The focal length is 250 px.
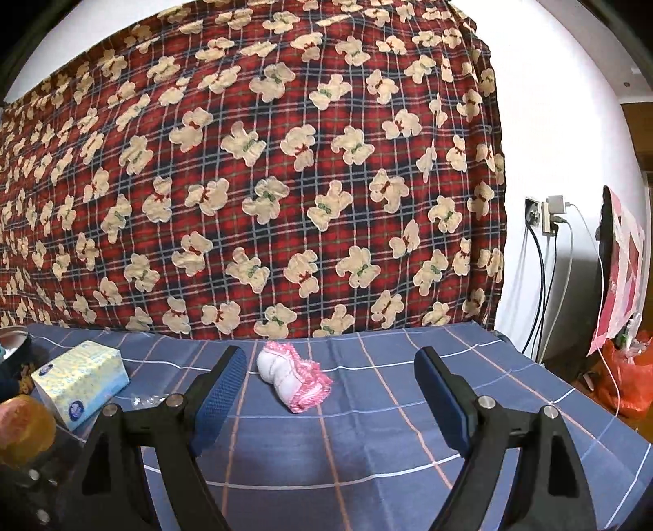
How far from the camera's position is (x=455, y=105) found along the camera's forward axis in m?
0.39

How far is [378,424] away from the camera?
22.8cm

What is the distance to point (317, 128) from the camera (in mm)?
362

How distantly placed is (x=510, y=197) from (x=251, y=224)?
58.5 cm

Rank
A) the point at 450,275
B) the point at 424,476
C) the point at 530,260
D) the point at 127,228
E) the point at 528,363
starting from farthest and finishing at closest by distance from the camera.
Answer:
the point at 530,260
the point at 450,275
the point at 127,228
the point at 528,363
the point at 424,476

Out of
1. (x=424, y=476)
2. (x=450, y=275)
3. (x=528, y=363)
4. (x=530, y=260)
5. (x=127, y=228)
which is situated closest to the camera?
(x=424, y=476)

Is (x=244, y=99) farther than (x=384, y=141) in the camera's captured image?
No

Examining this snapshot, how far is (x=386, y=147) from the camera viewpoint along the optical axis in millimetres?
390

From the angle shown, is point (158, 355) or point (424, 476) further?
point (158, 355)

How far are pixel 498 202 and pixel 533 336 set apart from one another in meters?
0.43

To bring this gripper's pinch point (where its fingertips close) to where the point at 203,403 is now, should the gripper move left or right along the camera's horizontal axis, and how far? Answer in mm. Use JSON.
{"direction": "left", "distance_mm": 44}

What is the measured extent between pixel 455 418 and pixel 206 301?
42.1 cm

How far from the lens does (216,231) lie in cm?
36.9

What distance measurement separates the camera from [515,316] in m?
0.53

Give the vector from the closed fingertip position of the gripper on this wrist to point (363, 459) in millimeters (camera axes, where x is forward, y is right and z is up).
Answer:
(53, 29, -122)

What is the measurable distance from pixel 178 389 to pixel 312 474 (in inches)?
8.04

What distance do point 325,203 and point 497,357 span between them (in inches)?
15.19

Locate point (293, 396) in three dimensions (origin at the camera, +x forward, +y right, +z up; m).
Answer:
(0.238, -0.037, -0.119)

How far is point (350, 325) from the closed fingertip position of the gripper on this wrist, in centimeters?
33.3

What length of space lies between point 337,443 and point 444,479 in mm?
107

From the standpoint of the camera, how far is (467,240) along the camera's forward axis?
18.12 inches

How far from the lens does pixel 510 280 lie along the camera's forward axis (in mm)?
509

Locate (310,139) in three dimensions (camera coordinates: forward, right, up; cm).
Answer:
(36.4, -3.1, 23.2)

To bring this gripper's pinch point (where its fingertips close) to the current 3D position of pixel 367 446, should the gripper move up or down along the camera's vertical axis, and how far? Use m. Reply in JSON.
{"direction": "down", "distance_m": 0.119}

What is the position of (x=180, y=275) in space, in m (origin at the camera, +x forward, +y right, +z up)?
(0.374, -0.253, 0.010)

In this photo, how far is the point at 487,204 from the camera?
0.41 meters

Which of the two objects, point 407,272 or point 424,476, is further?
point 407,272
